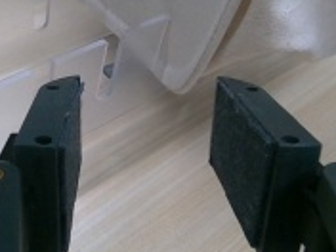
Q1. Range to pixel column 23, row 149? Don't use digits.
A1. Eight centimetres.

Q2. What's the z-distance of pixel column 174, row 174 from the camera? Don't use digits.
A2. Twenty-three centimetres.

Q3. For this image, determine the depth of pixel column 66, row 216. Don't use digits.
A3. Eight centimetres.

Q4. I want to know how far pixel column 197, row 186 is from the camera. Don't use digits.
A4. Twenty-three centimetres.

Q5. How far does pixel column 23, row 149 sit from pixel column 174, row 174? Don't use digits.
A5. Sixteen centimetres.

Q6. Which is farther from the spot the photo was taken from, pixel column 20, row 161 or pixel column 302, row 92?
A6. Pixel column 302, row 92.

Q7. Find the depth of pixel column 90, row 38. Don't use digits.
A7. Twenty-eight centimetres.

